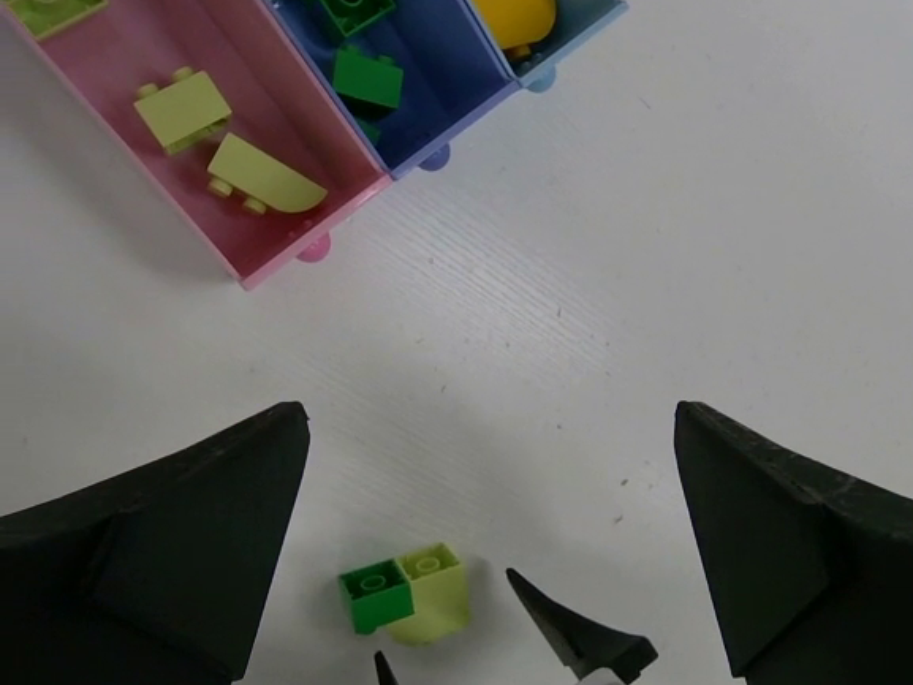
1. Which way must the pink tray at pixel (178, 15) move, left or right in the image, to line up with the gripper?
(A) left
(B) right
B
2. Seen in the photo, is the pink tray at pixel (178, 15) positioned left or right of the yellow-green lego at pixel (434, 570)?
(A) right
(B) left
B
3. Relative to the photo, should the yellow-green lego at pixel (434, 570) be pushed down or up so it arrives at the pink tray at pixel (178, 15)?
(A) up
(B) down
A
